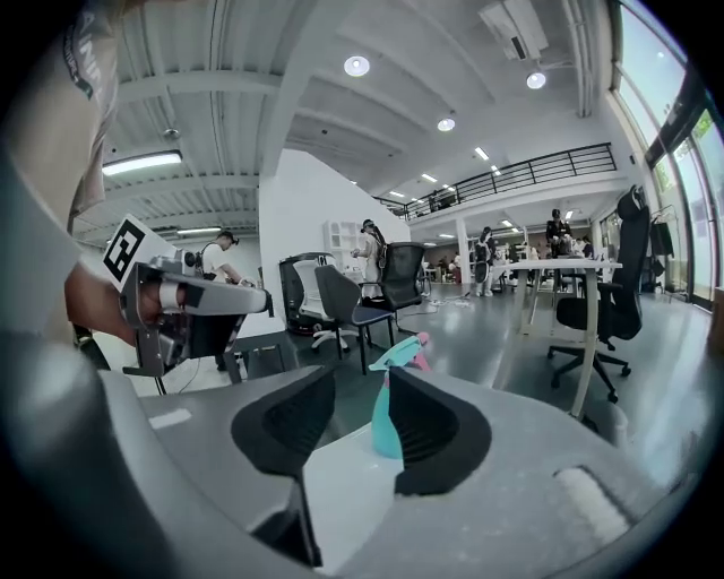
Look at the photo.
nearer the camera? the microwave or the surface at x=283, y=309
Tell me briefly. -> This photo doesn't show any microwave.
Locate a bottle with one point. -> x=381, y=424
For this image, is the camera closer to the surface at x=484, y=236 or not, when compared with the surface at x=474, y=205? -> yes
